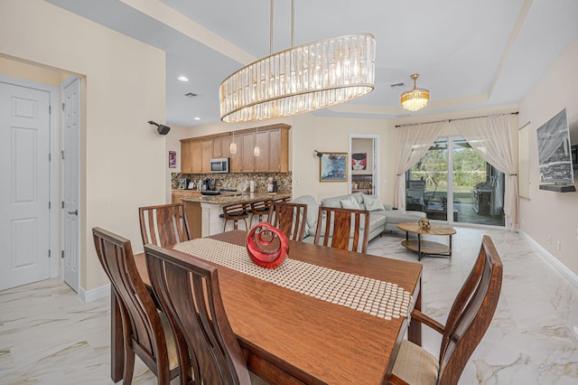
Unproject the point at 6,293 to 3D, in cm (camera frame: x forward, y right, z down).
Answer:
(271, -296, 106)

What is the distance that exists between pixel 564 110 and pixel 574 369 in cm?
258

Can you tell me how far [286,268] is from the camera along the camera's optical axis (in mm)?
1567

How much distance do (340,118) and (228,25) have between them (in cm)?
406

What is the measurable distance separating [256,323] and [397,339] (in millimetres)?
521

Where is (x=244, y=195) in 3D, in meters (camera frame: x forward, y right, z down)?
(5.23, -0.91, 0.06)

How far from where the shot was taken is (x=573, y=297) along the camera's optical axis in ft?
8.69

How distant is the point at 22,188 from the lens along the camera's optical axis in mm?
2877

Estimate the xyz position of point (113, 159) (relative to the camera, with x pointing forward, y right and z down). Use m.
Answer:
(2.69, -1.83, -0.34)

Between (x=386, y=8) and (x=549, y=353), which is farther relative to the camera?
(x=386, y=8)

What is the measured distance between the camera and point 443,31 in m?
3.07

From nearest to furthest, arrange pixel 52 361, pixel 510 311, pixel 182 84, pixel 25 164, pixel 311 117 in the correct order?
pixel 52 361, pixel 510 311, pixel 25 164, pixel 182 84, pixel 311 117

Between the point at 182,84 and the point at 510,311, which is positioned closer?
the point at 510,311

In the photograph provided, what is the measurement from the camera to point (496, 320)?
2277 mm

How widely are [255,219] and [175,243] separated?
227 centimetres

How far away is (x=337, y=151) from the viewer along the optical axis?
6.45 m

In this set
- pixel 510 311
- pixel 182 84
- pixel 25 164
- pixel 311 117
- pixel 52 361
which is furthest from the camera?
pixel 311 117

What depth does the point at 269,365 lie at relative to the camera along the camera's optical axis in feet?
2.86

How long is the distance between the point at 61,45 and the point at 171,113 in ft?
13.0

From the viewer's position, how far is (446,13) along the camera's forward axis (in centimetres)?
272

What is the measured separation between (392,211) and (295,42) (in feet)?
13.3

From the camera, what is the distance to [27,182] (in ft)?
9.55
